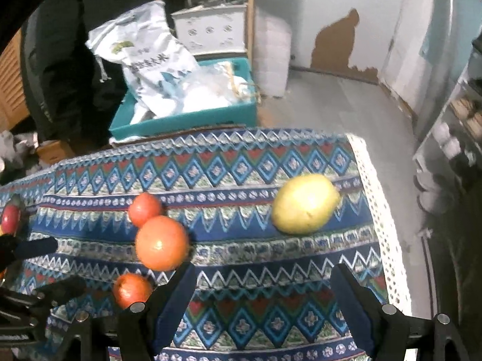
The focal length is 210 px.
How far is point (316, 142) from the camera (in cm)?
30.0
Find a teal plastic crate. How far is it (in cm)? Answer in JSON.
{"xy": [185, 119], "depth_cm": 39.5}
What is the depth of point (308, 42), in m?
1.058
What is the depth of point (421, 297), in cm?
54.9
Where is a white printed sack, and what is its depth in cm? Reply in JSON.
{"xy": [153, 65], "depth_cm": 37.6}
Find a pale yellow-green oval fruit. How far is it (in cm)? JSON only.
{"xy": [306, 203], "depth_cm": 20.8}
